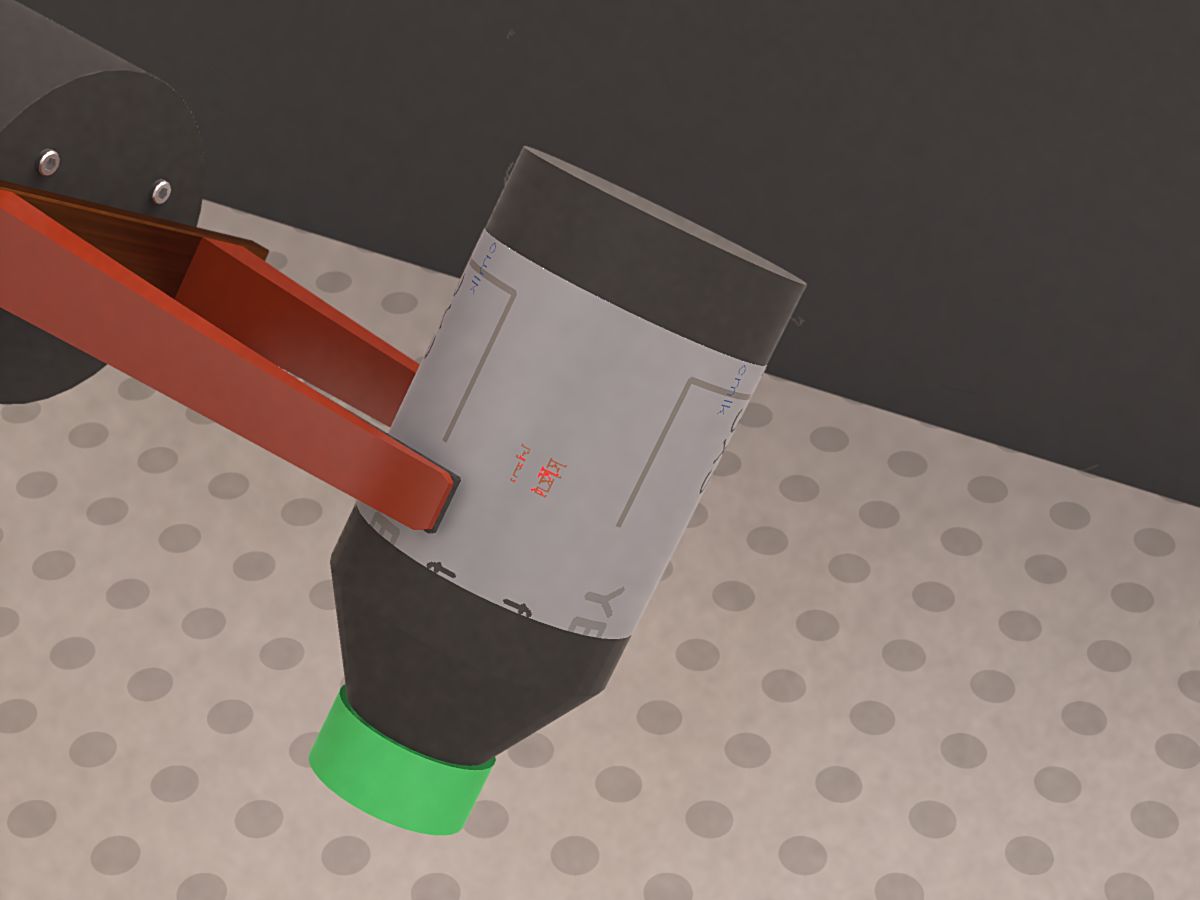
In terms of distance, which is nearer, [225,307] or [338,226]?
[225,307]

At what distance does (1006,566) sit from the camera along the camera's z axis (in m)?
0.59

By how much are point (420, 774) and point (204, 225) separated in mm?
411

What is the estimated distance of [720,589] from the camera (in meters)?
0.58

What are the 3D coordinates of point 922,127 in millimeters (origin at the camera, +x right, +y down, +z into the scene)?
(92, -92, 578)

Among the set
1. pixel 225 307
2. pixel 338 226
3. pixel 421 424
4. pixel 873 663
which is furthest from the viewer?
pixel 338 226

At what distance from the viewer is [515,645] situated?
327 mm

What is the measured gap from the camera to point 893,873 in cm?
51.0

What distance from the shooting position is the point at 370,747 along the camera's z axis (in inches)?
13.47

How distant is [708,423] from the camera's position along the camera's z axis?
0.33 metres

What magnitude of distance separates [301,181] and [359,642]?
1.275 feet

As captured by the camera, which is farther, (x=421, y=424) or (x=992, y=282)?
(x=992, y=282)

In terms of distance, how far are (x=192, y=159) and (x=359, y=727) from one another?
130 mm

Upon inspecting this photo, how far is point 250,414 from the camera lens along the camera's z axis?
32.9 cm

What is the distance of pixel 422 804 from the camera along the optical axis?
34.3 cm

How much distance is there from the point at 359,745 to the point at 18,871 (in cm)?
20.0

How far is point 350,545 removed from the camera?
0.34 meters

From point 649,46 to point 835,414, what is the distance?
0.13m

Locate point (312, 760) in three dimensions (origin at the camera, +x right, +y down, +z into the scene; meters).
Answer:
(-0.050, 0.054, 0.351)

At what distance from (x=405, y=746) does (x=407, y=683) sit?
0.048ft

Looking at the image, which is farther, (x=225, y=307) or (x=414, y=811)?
(x=225, y=307)

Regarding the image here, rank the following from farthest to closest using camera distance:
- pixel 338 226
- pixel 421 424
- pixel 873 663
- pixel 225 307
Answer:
1. pixel 338 226
2. pixel 873 663
3. pixel 225 307
4. pixel 421 424

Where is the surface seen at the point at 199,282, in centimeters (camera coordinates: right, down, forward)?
(-8.1, -3.4, 41.3)
